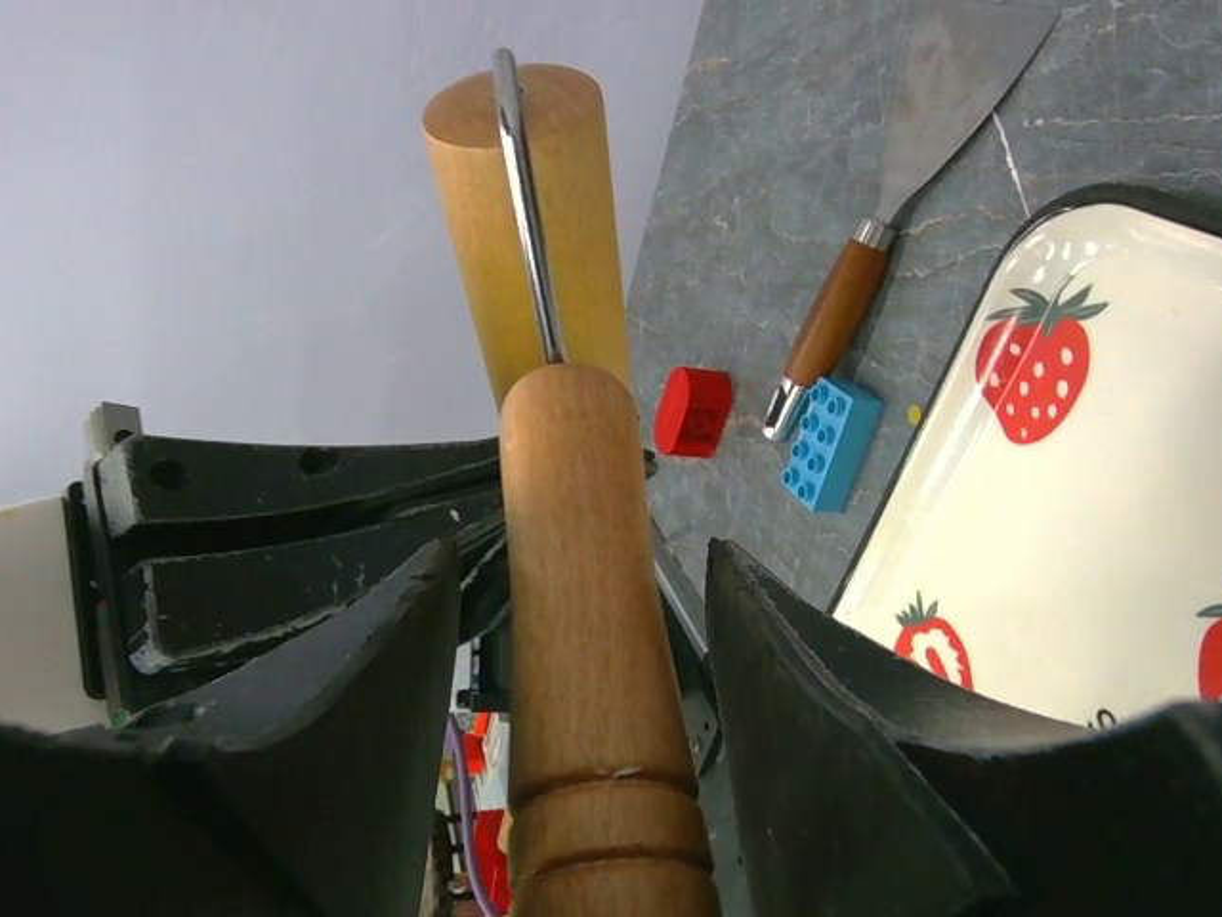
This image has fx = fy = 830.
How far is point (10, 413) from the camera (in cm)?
69.4
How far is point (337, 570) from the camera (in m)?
0.186
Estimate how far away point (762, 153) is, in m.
0.529
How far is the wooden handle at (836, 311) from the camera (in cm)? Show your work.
True size ≈ 7.4 cm
Edge pixels: (801, 383), (868, 248)
Size in the image = √((868 − 801)² + (383 − 248)²) = 151 px
Depth = focal length × true size ÷ size in the image = 830 × 7.4 ÷ 151 = 40.7 cm
